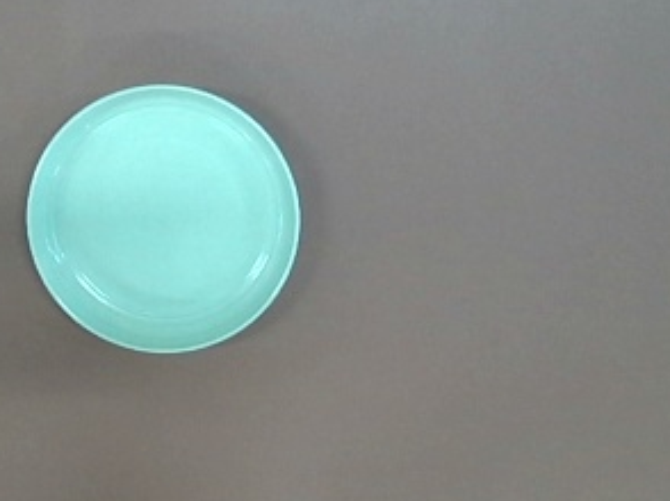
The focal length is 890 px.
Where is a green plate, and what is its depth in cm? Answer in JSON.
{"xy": [165, 196], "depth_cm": 65.8}
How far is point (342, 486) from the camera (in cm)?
70.6
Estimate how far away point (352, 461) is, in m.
0.701
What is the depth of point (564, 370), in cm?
68.2
